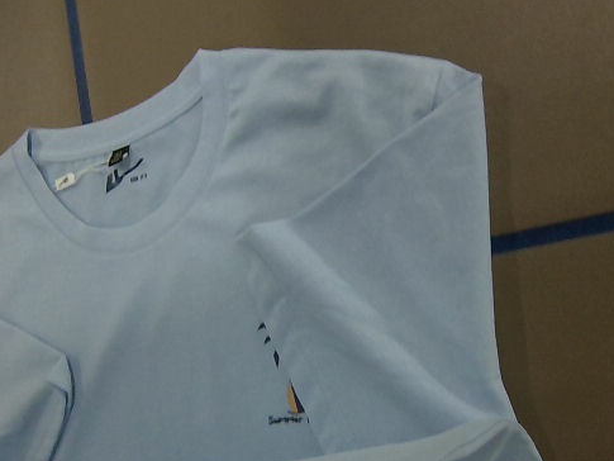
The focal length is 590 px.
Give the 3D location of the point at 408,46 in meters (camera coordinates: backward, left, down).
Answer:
(-0.343, -0.059, -0.107)

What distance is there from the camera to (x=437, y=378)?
32.2 centimetres

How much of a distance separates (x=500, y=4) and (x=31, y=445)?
1.442 feet

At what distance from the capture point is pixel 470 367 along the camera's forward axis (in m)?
0.31

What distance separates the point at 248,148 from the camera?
38.0cm

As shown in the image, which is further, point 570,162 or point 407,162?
point 407,162

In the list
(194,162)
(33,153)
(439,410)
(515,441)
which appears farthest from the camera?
(33,153)

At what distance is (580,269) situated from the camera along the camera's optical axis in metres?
0.30

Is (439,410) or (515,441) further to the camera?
(439,410)

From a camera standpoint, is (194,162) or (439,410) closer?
(439,410)

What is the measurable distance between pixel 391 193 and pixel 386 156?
0.072ft

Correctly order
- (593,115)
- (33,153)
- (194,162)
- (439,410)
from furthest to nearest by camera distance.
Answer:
1. (33,153)
2. (194,162)
3. (439,410)
4. (593,115)

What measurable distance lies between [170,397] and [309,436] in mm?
104

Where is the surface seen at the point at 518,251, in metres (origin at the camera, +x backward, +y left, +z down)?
(-0.310, -0.113, 0.011)

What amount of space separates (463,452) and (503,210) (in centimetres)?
14.4

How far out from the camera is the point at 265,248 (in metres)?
0.37

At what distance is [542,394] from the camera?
301mm

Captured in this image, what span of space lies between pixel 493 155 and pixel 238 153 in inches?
6.29

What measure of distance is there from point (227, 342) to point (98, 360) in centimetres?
10.9

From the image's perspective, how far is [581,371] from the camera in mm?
293

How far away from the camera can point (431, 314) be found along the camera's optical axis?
0.32m

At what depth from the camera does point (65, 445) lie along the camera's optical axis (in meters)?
0.43

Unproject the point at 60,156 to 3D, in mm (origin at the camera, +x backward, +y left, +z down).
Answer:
(-450, 186, -56)
